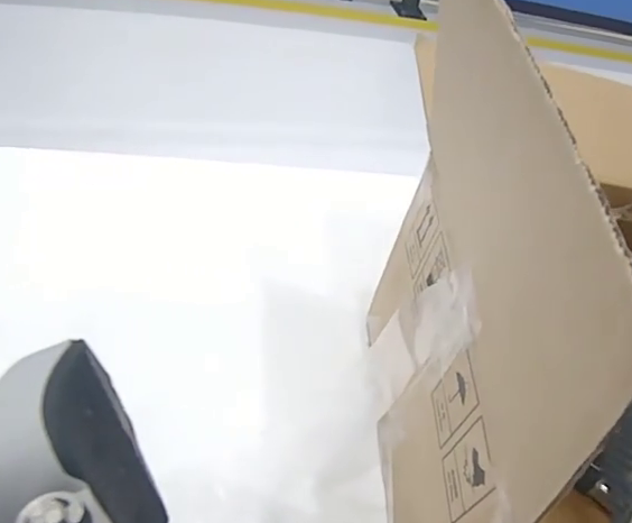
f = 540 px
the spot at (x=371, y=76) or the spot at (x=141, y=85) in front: The spot at (x=141, y=85).
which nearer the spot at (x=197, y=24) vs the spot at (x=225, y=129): The spot at (x=225, y=129).
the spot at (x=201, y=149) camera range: 5.2 ft.
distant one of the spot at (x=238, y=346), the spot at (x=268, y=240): The spot at (x=268, y=240).
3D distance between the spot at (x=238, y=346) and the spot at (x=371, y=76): 6.0 ft.
